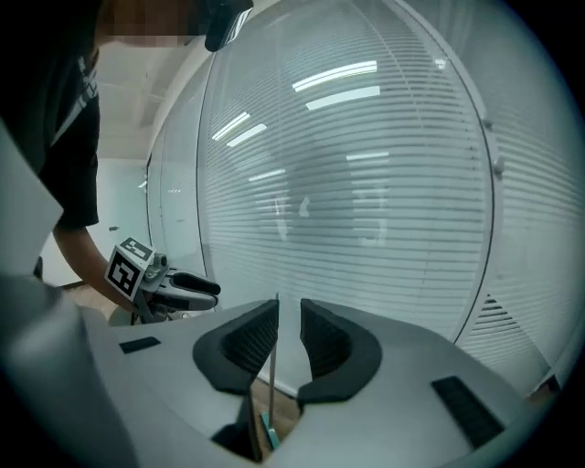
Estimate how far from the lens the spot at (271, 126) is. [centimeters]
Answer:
Roughly 38.3 centimeters from the viewpoint.
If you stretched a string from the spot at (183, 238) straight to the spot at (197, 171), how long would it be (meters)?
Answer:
I get 0.429 meters.
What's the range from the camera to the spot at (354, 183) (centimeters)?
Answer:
It's 29.5 centimeters away.
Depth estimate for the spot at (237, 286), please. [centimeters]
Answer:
Approximately 60.1 centimeters.
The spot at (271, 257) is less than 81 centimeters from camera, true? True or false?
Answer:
True.
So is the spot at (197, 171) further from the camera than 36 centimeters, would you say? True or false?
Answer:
True.
